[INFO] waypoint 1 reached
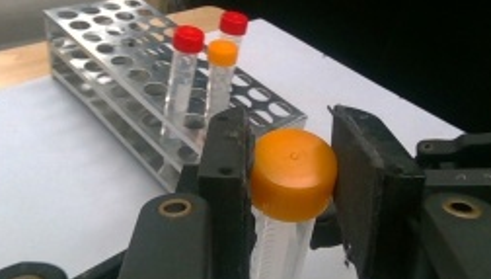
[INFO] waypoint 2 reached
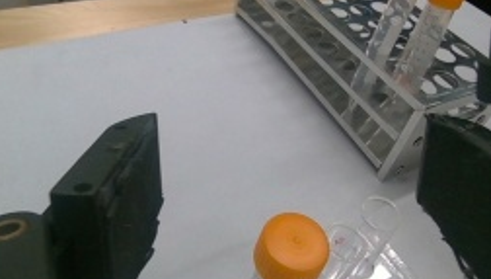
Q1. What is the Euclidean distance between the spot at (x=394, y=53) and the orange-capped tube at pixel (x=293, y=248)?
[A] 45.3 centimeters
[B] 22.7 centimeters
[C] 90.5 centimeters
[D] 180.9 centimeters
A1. B

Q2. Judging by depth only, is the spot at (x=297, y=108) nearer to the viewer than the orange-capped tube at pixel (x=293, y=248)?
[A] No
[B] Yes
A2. A

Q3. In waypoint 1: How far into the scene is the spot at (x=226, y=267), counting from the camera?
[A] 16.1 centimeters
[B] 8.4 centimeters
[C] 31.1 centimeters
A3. B

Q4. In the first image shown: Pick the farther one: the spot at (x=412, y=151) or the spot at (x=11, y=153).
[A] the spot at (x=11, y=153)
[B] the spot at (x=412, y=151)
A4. B

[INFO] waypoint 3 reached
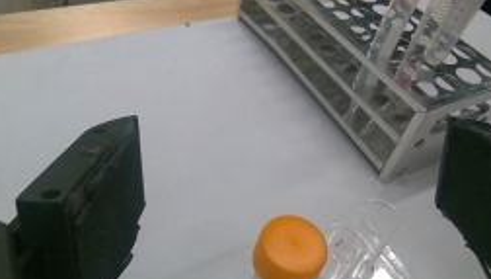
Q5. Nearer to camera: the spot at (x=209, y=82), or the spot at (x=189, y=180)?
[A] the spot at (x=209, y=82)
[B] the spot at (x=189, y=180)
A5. B

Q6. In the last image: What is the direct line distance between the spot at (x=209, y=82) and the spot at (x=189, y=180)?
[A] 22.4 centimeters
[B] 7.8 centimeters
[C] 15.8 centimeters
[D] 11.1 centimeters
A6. D

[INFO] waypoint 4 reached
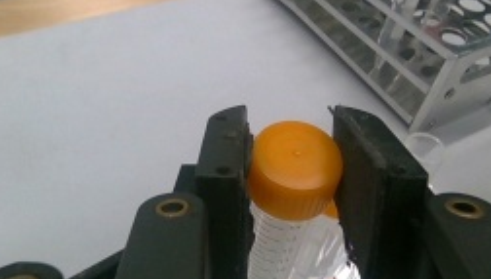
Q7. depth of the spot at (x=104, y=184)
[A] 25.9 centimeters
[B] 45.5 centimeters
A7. A

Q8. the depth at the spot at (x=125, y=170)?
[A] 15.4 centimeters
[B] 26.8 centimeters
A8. B

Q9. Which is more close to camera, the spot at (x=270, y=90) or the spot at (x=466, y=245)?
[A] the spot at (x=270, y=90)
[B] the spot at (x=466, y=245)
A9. B

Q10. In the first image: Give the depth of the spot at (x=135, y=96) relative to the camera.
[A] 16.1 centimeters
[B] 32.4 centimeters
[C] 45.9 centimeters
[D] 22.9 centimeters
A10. B

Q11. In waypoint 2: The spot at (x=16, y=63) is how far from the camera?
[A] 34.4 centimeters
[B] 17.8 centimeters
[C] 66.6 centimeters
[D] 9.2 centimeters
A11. A

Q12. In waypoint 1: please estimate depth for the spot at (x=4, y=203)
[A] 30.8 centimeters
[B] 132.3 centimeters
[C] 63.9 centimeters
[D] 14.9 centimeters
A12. A

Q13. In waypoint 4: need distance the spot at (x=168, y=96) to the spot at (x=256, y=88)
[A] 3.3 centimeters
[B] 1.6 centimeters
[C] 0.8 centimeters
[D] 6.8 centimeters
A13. D

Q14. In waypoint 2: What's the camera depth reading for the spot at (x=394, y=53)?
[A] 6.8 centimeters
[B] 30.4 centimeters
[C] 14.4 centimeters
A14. B

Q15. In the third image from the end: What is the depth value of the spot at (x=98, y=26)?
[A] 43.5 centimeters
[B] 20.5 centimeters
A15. A

